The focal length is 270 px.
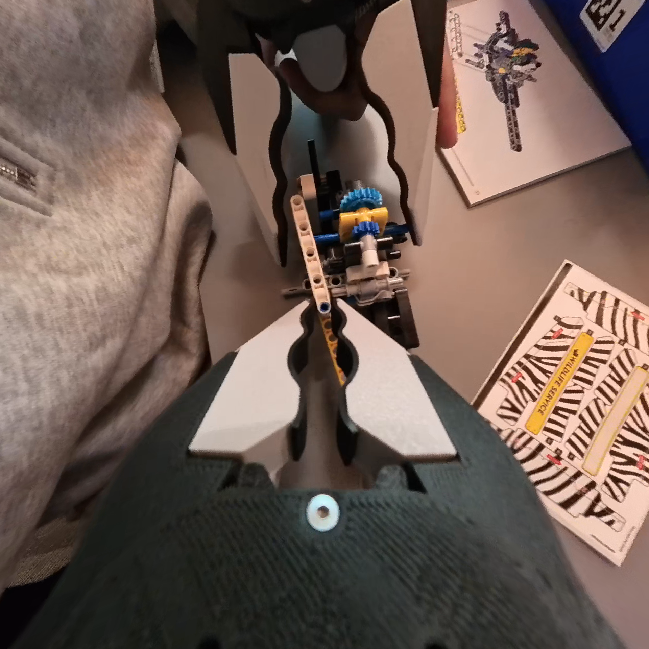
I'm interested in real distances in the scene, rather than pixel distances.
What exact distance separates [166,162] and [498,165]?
23.8 cm

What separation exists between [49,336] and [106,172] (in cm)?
9.7

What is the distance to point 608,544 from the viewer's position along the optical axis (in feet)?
0.517

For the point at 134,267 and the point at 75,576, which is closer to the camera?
the point at 75,576

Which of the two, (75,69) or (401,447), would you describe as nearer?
(401,447)

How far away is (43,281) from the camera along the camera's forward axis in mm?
115

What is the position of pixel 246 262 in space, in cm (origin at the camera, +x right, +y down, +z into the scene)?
(-5.9, -4.7, 20.6)

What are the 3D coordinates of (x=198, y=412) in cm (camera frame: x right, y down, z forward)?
(-3.4, 2.4, 7.3)

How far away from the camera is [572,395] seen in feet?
0.576

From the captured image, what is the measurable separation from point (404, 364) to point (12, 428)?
139 mm

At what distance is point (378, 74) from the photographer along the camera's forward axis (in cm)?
12.6

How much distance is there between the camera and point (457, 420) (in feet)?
0.235

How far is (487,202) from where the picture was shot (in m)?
0.207

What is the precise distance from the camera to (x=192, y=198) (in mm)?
185

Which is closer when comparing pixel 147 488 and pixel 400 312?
pixel 147 488

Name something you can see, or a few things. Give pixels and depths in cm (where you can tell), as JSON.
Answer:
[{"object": "white holed beam", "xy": [309, 245], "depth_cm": 15.1}, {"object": "open instruction booklet", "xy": [520, 98], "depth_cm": 22.1}, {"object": "zebra-striped sticker sheet", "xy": [579, 404], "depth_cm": 17.5}, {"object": "blue pin", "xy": [323, 307], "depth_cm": 15.0}, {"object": "yellow holed beam", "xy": [332, 347]}]

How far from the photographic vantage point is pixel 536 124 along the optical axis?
215 millimetres

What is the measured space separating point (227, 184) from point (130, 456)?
0.711 feet
